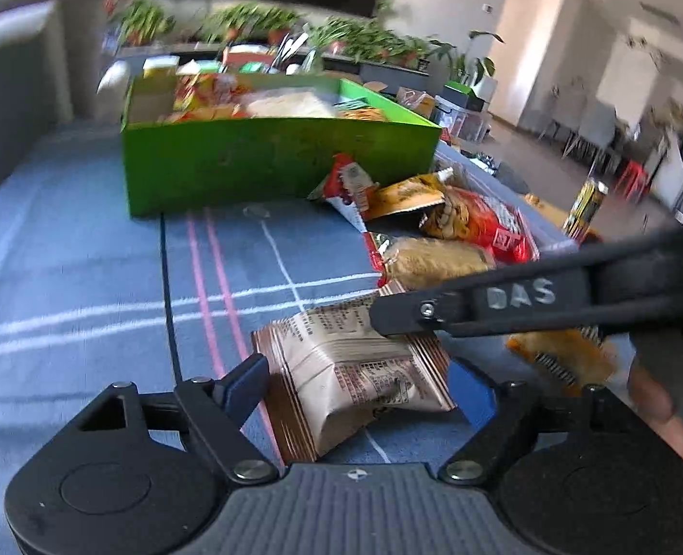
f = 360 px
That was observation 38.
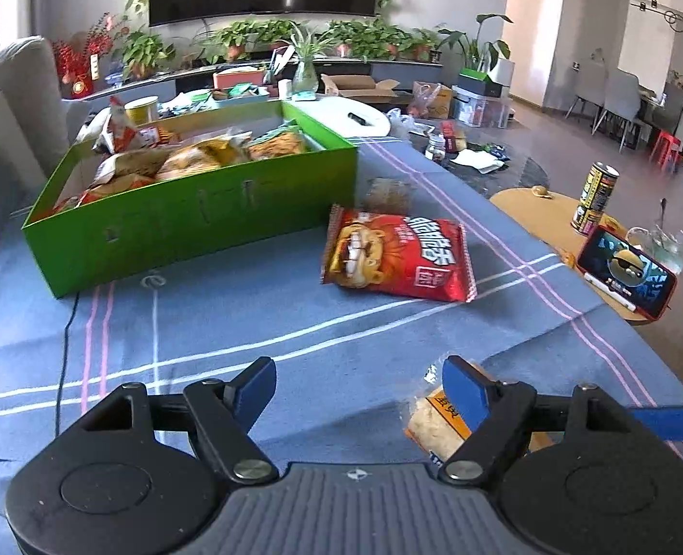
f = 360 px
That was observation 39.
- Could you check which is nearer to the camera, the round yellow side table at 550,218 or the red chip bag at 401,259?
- the red chip bag
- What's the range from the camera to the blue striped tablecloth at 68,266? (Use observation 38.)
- 0.161 m
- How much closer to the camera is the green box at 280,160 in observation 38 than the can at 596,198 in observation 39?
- 0.211 m
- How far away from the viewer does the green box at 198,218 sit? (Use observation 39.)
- 0.232 m
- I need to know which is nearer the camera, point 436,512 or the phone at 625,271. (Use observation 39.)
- point 436,512
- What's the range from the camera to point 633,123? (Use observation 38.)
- 3.254 m
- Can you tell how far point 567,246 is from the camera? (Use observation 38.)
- 0.310 m
